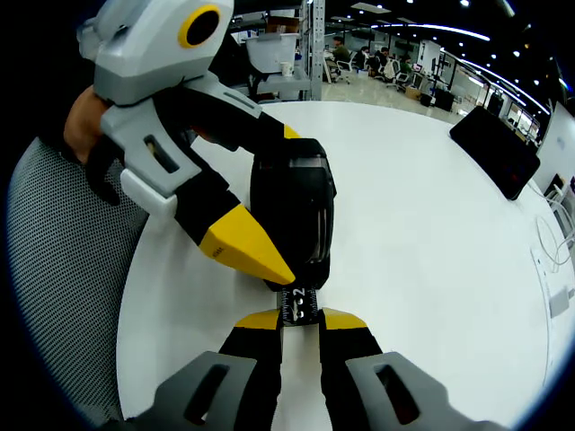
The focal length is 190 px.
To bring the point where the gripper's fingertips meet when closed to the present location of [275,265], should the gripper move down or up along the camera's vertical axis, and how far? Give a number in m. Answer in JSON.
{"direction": "up", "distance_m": 0.041}

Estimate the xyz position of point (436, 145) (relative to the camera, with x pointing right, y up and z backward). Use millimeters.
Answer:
(274, 146, -277)

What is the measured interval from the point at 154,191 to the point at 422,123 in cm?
51.9

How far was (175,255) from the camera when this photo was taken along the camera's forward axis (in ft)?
0.501

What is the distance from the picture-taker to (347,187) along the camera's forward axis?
20.0 centimetres

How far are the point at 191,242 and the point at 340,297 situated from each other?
13.9 cm

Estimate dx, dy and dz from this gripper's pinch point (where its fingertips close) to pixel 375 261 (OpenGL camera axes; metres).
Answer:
(0.061, 0.028, -0.020)

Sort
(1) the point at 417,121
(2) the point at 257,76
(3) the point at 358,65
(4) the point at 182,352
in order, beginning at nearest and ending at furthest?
(4) the point at 182,352
(1) the point at 417,121
(2) the point at 257,76
(3) the point at 358,65

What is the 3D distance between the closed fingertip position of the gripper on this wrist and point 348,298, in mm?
35

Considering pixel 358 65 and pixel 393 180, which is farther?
pixel 358 65

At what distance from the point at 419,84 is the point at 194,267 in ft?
17.271

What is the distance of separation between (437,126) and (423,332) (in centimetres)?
50.2

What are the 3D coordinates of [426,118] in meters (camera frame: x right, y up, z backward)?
(0.362, 0.284, -0.380)

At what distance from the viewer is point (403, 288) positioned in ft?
0.421

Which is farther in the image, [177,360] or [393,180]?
[393,180]

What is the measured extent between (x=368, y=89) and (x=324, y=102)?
4035mm

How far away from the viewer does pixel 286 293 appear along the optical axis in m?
0.119

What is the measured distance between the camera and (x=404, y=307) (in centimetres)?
11.9

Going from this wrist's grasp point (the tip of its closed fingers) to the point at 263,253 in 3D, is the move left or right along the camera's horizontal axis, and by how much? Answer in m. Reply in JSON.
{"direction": "left", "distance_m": 0.018}

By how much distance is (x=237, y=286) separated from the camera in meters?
0.136

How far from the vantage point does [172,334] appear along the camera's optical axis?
108mm

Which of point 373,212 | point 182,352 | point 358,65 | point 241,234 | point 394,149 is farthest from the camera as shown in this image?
point 358,65

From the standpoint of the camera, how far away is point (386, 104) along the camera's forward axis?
2.547 meters

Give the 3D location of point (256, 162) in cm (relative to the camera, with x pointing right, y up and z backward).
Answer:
(-2.0, 3.1, -9.6)

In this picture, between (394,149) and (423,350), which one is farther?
(394,149)

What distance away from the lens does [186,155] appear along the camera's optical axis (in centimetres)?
7.4

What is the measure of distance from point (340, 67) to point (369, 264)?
4.722m
